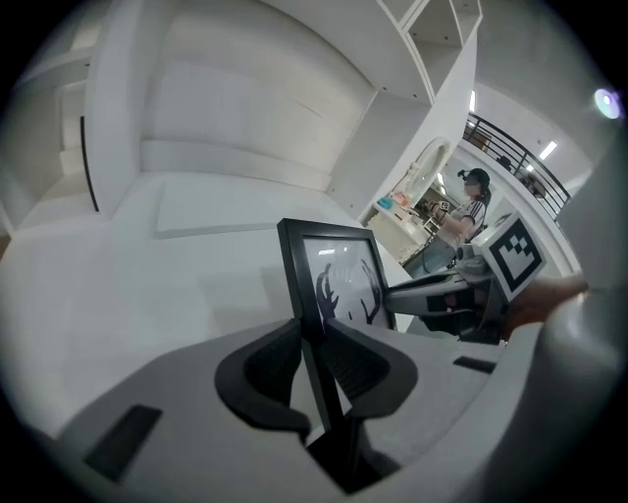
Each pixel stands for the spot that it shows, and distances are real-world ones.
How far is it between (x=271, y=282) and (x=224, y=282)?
0.064 metres

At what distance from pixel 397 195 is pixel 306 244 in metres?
1.252

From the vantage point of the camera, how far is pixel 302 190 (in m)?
0.570

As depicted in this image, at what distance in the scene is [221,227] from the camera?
0.773ft

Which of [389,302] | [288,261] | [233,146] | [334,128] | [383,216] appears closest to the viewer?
[288,261]

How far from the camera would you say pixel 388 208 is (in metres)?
1.109

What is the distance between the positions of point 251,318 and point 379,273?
16.9 centimetres

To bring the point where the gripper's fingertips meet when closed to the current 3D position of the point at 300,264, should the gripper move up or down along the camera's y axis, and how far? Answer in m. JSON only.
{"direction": "up", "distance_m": 0.041}

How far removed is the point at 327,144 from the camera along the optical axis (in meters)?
0.526

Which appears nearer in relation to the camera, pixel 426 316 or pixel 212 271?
pixel 426 316

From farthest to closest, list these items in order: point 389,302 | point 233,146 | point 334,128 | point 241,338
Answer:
1. point 334,128
2. point 233,146
3. point 389,302
4. point 241,338

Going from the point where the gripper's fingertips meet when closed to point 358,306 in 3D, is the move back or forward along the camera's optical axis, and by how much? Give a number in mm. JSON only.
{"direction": "forward", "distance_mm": 35}

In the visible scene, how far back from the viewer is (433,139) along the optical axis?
2.834ft

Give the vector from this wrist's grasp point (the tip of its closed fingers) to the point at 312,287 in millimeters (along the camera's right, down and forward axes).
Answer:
(-7, -22, 12)

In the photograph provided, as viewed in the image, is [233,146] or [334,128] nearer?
[233,146]

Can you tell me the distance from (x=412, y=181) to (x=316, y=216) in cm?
121.6

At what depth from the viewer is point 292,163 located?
509mm

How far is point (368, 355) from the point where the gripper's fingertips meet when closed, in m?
0.051

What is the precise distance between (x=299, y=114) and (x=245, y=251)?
0.486 m

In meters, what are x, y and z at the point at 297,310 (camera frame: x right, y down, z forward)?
(-0.012, 0.050, 0.116)

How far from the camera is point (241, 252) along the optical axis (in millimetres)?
219

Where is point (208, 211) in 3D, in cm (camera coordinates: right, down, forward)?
(-20.0, -7.5, 24.8)

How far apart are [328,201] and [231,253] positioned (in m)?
0.488

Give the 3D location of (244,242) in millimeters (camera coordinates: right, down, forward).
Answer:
(-113, -14, 238)

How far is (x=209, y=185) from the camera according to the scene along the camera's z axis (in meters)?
0.315

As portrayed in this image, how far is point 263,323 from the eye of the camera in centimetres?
15.9

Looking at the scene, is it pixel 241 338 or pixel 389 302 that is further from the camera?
pixel 389 302
